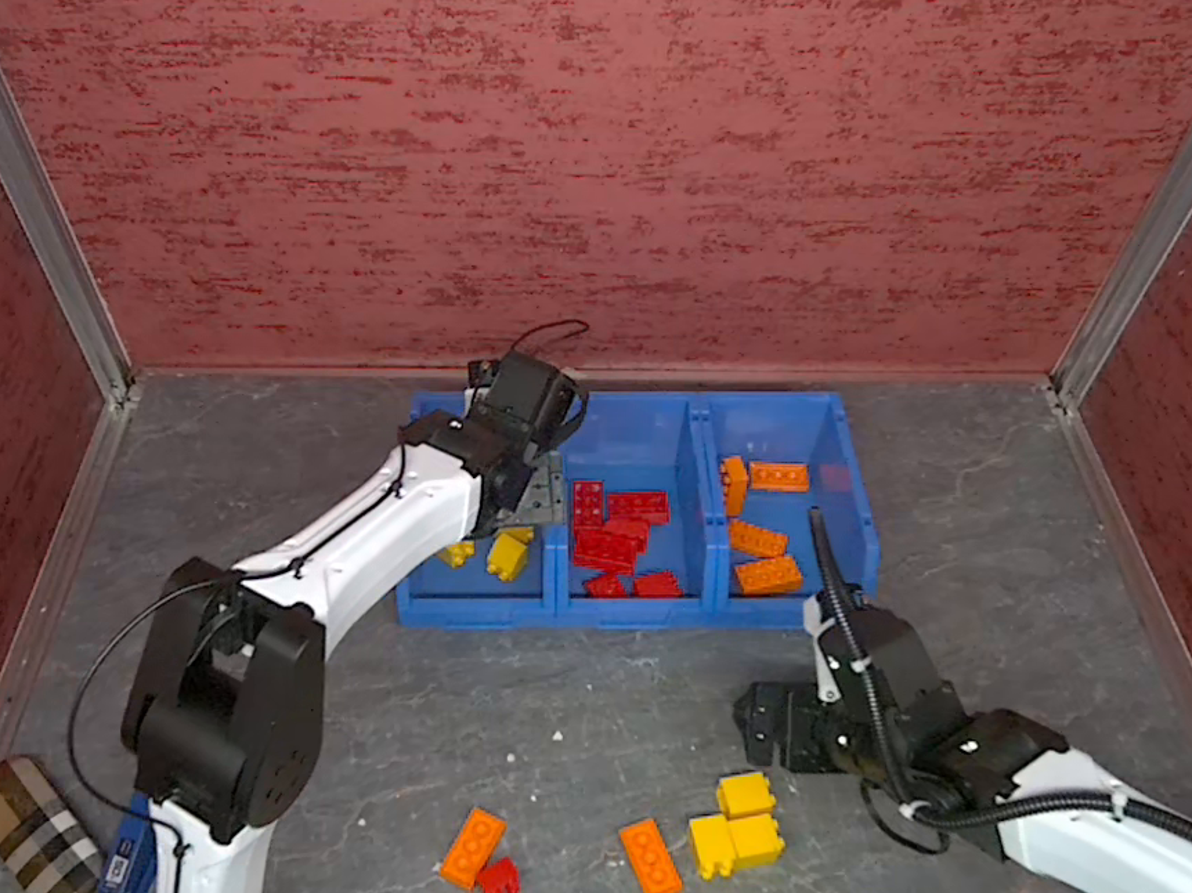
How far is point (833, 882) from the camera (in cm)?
86.3
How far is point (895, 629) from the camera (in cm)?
66.9
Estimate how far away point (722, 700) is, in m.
0.969
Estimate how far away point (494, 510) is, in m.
0.713
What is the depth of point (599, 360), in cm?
126.1
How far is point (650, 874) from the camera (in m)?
0.859
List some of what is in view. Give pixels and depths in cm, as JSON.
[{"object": "red square brick", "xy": [610, 535], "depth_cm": 106.4}, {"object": "red brick upright", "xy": [638, 509], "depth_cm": 109.2}, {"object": "checkered cloth object", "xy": [62, 867], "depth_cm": 83.6}, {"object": "yellow brick", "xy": [741, 795], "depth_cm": 88.3}]
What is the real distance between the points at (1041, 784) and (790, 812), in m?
0.349
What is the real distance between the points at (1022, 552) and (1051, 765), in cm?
53.9
